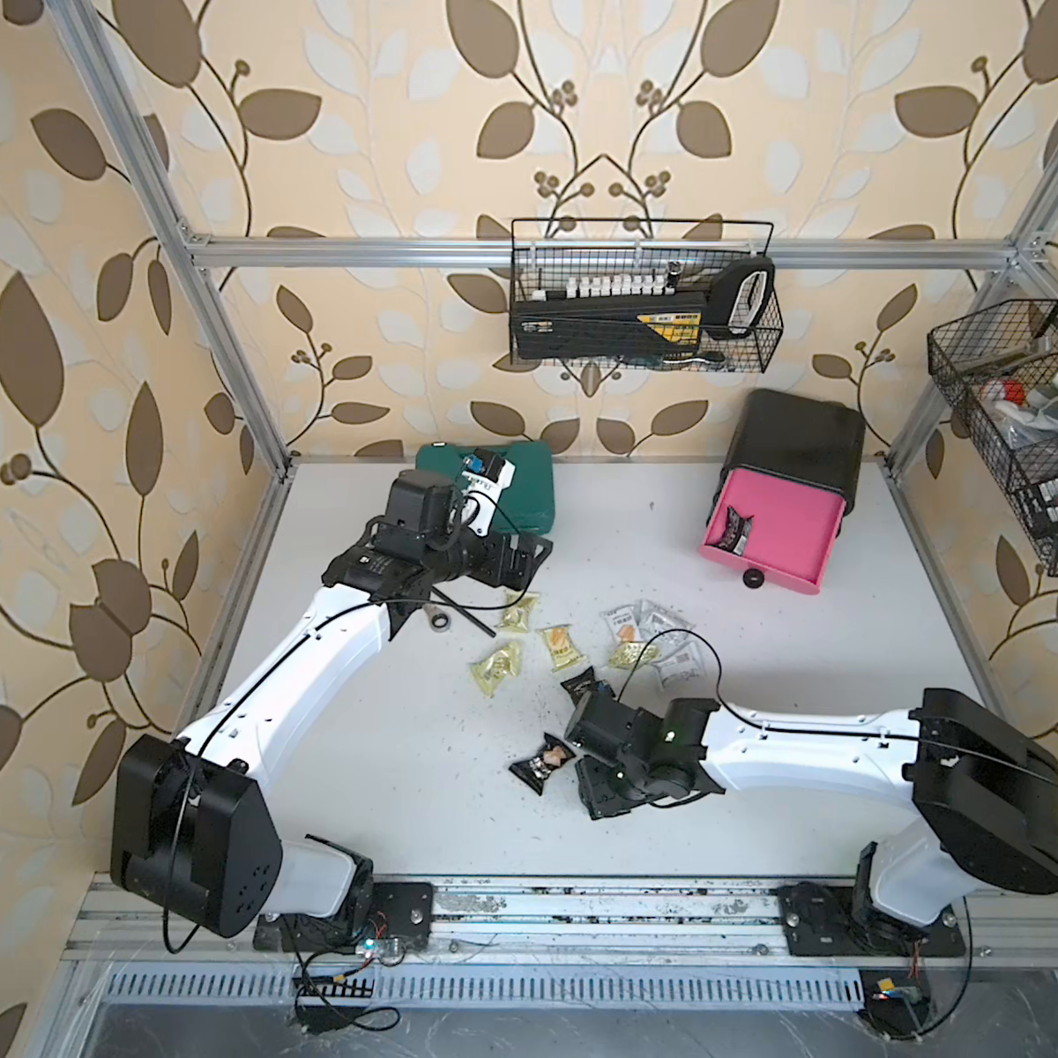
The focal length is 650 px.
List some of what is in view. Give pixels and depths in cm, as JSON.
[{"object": "black tool box in basket", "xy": [590, 317], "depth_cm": 83.4}, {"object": "white cookie packet orange print", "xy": [623, 621], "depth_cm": 99.3}]
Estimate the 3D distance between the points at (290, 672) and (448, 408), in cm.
75.3
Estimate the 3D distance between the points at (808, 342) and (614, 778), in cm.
75.7
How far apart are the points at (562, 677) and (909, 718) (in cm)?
53.8
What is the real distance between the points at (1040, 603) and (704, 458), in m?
0.57
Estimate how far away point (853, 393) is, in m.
1.15
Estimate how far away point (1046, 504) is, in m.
0.72
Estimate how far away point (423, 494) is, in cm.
61.3
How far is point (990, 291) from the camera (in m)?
0.97
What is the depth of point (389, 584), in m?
0.58
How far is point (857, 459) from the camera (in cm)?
99.9
